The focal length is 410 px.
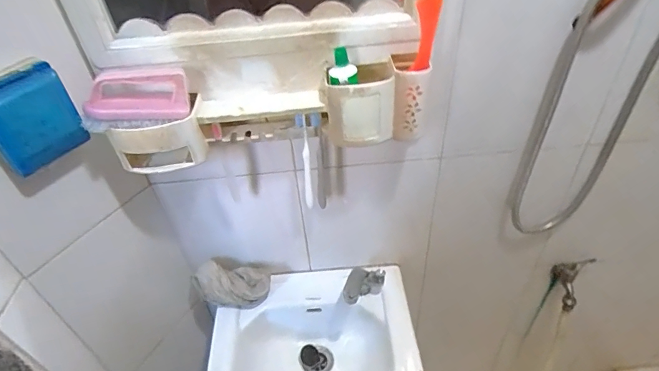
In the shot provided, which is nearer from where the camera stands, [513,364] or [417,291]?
[417,291]

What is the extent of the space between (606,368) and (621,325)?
0.551ft

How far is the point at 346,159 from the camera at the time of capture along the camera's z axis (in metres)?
0.68

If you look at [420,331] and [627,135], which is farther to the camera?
[420,331]

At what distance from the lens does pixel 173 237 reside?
0.79m

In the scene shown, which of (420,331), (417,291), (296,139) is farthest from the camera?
(420,331)

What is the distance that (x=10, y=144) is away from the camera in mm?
518

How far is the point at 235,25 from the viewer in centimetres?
52.8

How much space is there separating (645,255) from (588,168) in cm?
50.4

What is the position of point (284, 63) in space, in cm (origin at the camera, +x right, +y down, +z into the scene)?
(-6.2, -16.8, 56.1)

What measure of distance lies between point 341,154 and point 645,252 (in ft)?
2.95

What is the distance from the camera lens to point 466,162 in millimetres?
727

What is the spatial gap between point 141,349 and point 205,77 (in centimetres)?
58.4

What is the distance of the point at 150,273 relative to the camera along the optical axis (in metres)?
0.80

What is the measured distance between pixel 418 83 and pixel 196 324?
0.69 metres

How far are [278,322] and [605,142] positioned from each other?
691 millimetres

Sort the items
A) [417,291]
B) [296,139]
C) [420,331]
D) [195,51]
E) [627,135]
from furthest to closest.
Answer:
[420,331], [417,291], [627,135], [296,139], [195,51]

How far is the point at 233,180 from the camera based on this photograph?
2.283 ft

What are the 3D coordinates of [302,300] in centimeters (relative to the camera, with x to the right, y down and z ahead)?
(-5.4, 23.1, 82.3)

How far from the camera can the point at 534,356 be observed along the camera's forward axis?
3.778 feet

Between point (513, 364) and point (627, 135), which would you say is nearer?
point (627, 135)

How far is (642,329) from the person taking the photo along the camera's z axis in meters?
1.14

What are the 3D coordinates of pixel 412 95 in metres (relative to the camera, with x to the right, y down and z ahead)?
(0.111, -0.121, 0.549)
